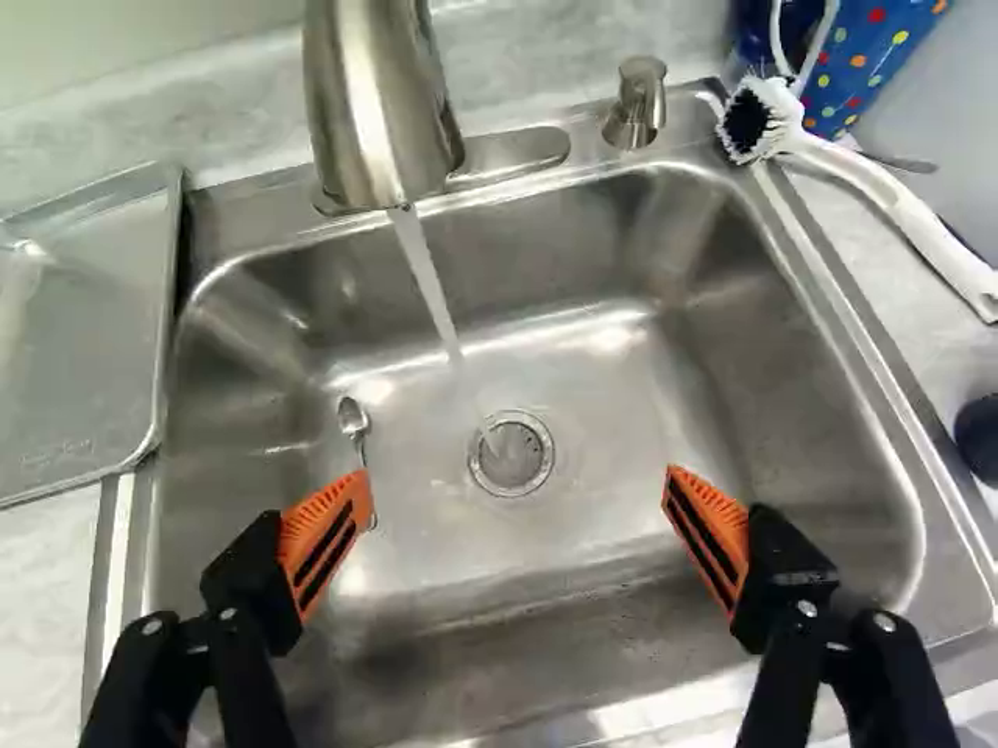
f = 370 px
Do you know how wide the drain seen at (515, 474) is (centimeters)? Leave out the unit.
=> 11.2
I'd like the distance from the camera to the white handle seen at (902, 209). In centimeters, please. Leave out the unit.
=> 30.4
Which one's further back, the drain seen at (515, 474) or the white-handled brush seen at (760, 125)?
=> drain
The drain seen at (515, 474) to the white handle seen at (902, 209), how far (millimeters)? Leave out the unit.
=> 456
